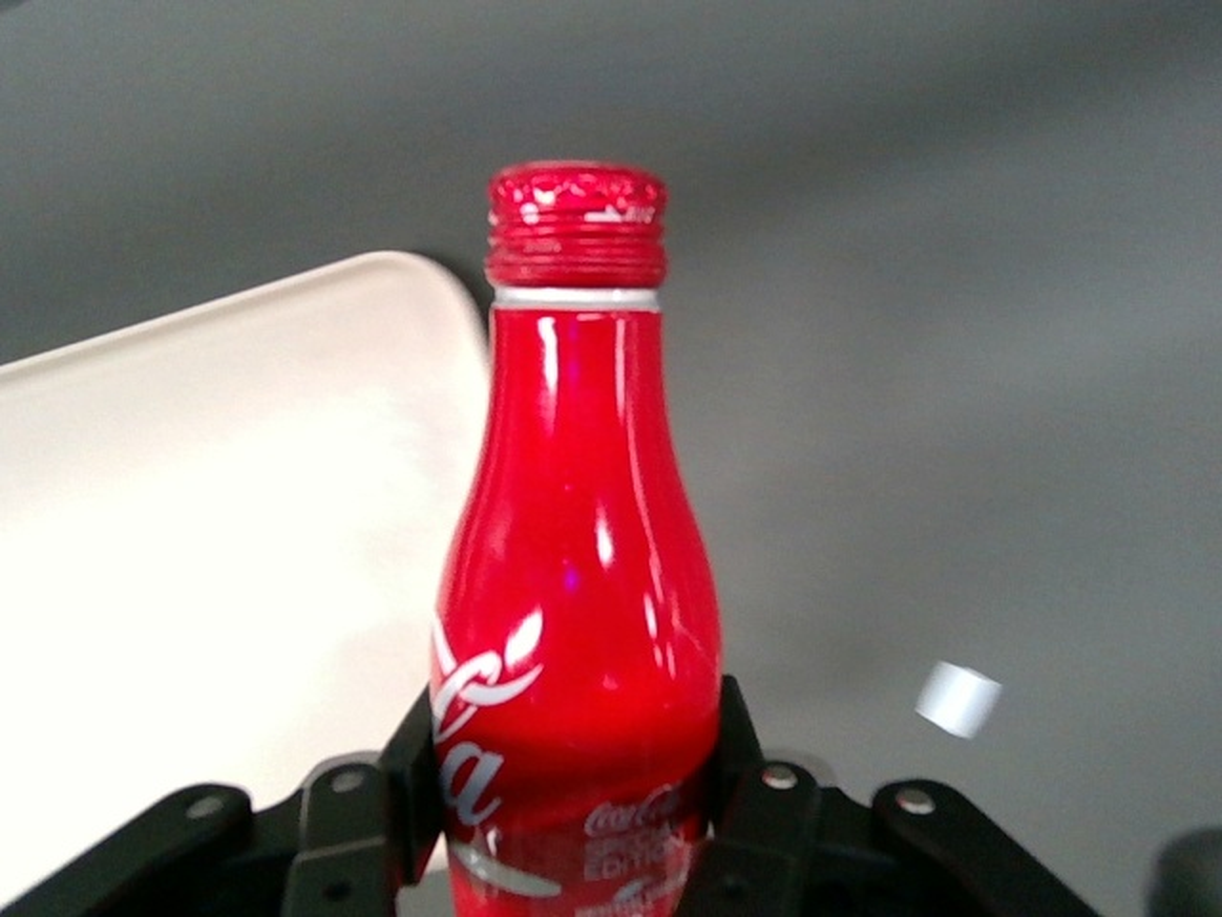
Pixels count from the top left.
After swapping the small white scrap @ <957, 702> with the bottle @ <575, 679>, is the bottle @ <575, 679> on the left or right side of the small white scrap @ <957, 702>, as seen by the camera?
Right.
In the OpenGL convention, where the camera looks down the negative z axis, which object has a z value nearer to zero, the cap @ <575, 224> or the small white scrap @ <957, 702>?
The cap.
Does a band rising from the image's bottom edge touch the small white scrap @ <957, 702> before it touches the cap @ <575, 224>?
Yes.
Suppose a depth-based mist overlay is applied to the picture. Which of the small white scrap @ <957, 702> or the cap @ <575, 224> would be hidden more by the mist?
The small white scrap.
After mirroring the image left-to-right, would the cap @ <575, 224> sit to the right or left of the small white scrap @ <957, 702>?
Right.
